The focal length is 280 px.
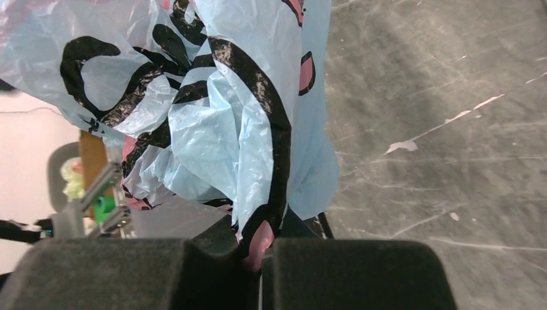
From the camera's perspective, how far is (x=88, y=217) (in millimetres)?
881

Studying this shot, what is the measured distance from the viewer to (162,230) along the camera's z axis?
593 millimetres

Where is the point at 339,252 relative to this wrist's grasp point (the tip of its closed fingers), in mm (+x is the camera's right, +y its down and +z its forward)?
(13, -7, -117)

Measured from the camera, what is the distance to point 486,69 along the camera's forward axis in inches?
10.03

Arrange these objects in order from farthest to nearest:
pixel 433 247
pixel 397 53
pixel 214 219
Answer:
pixel 214 219 → pixel 397 53 → pixel 433 247

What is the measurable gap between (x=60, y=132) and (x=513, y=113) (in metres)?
2.81

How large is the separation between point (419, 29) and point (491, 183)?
16.8 centimetres

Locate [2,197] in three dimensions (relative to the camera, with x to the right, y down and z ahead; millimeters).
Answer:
(-1824, 287, 1830)

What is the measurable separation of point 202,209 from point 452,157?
1.311 feet

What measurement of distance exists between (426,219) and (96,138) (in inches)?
51.11

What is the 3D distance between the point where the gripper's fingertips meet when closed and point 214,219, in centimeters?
36.3

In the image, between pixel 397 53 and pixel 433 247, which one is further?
pixel 397 53

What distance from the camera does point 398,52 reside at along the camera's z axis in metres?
0.30

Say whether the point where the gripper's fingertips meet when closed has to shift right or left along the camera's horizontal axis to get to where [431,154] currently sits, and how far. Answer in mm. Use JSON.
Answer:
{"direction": "right", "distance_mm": 161}

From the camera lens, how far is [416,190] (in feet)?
0.95

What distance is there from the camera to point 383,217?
309 millimetres

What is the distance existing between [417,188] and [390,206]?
0.03 m

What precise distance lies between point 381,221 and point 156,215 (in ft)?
1.60

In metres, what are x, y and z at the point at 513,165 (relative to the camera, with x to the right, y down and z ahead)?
(0.205, 0.010, 0.241)

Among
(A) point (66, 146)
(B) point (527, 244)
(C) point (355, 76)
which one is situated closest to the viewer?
(B) point (527, 244)

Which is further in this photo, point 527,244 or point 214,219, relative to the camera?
point 214,219

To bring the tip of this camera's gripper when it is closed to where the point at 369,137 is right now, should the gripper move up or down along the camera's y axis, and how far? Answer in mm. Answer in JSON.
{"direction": "up", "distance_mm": 37}

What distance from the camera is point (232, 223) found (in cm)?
8.9

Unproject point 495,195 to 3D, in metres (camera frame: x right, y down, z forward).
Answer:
(0.195, 0.037, 0.248)

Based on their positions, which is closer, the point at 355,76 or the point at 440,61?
the point at 440,61

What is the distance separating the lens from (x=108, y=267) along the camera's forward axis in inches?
1.23

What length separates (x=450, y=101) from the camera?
272mm
